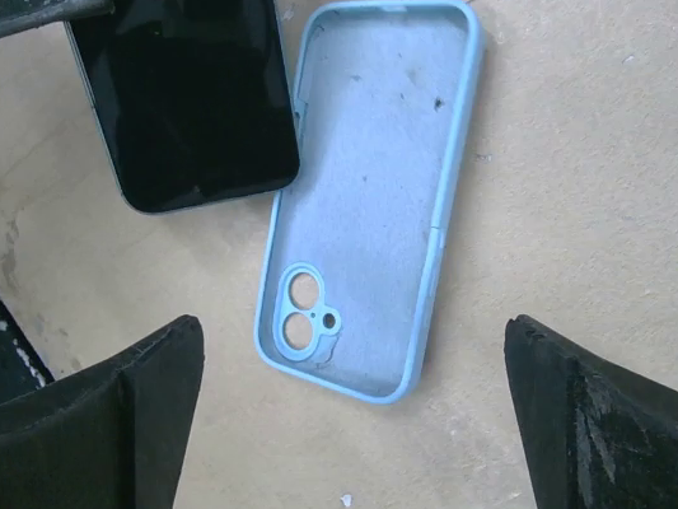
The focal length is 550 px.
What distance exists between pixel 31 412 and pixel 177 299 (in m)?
0.19

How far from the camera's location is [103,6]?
0.18 meters

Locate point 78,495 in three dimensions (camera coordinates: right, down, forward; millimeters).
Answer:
(-39, 36, 83)

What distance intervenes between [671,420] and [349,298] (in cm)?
15.8

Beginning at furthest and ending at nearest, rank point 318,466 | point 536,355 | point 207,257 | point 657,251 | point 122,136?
point 207,257 > point 318,466 > point 122,136 > point 657,251 > point 536,355

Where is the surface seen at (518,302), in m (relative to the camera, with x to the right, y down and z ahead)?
(0.067, 0.018, 0.203)

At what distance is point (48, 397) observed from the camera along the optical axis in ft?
0.30

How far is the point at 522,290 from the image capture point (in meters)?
0.20

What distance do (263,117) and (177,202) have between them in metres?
0.05

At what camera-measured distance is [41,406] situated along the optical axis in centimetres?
8.7

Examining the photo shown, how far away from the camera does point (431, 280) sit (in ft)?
0.68

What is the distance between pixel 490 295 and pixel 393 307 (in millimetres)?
38

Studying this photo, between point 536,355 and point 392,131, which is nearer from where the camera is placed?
point 536,355

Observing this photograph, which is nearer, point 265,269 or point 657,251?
point 657,251

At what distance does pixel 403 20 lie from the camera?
214 mm

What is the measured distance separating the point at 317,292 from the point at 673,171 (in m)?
0.14

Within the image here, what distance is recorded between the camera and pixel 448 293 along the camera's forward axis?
8.43 inches

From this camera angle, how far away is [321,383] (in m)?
0.23

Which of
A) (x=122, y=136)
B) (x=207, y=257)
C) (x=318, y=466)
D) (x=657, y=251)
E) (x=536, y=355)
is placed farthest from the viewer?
(x=207, y=257)

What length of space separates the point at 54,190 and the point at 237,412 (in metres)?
0.16

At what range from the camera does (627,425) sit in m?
0.08

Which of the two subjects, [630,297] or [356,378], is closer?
[630,297]

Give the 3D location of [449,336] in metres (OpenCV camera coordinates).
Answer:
(0.043, 0.032, 0.214)
